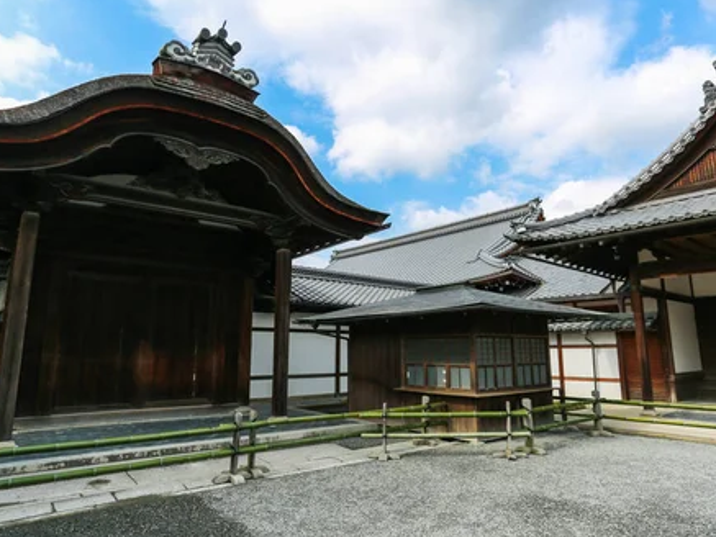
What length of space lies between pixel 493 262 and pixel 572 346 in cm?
695

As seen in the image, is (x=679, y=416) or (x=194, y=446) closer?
(x=194, y=446)

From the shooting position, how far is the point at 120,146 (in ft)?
24.9

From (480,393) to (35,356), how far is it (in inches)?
328

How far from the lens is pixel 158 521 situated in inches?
182

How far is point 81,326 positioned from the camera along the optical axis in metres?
8.82

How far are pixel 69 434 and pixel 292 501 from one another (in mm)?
4484

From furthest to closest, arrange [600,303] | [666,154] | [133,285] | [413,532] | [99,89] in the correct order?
1. [600,303]
2. [666,154]
3. [133,285]
4. [99,89]
5. [413,532]

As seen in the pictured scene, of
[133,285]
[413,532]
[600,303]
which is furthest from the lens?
[600,303]

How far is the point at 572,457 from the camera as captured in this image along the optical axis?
24.2ft

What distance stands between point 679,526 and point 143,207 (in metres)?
8.39

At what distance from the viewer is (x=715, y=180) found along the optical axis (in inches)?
440

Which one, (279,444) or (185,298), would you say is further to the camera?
(185,298)

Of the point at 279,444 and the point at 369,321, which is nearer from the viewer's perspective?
the point at 279,444

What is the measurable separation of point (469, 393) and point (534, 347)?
2464 mm

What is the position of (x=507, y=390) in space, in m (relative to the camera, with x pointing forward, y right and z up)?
(9.06, 3.03, -2.48)

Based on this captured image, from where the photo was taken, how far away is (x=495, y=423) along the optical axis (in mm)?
8808

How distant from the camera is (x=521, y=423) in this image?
909 centimetres

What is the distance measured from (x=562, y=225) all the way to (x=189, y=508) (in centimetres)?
1079

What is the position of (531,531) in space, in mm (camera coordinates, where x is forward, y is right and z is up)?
(4382, 1700, -2572)

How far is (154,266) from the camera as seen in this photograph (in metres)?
9.55

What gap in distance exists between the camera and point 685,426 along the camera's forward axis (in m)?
8.82

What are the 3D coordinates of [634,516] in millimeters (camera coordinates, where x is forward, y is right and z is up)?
(4766, 2956, -2648)
